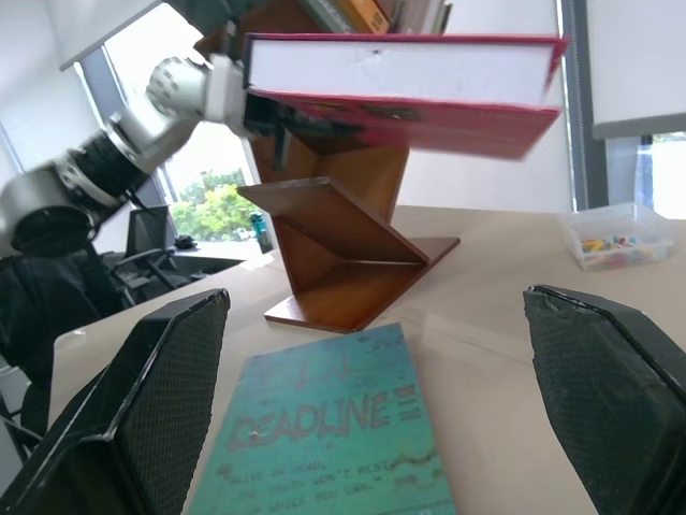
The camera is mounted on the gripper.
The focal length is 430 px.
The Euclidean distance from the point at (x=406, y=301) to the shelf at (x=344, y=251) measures 171 millimetres.
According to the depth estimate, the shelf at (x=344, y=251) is 649 millimetres from the camera.
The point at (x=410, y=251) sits 571 millimetres from the camera.
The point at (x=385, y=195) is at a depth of 537 millimetres.
